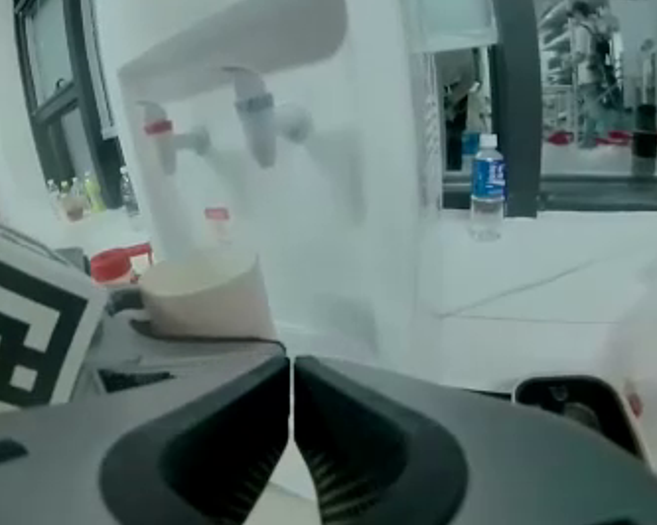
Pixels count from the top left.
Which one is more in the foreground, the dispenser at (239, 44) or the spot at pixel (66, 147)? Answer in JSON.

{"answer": "dispenser at (239, 44)"}

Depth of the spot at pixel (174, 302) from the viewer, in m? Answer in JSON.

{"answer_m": 0.154}

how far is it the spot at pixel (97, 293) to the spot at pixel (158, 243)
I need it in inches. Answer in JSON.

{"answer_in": 8.6}

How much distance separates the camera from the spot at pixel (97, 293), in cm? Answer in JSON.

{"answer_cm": 10.7}

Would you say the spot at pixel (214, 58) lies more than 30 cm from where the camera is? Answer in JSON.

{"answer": false}

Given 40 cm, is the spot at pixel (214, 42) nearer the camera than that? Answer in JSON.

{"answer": true}

